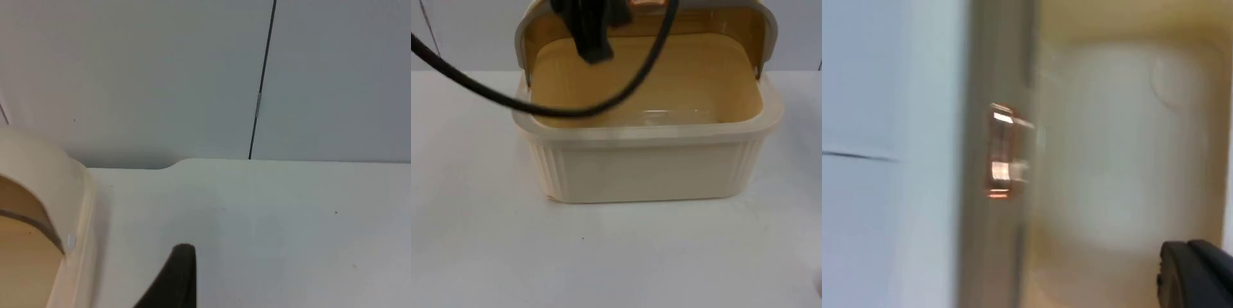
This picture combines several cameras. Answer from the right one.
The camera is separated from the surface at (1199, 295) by 0.085 m.
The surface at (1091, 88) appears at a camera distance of 0.436 m.
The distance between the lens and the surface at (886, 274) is 0.517 m.
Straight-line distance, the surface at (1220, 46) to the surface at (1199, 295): 0.343 m.
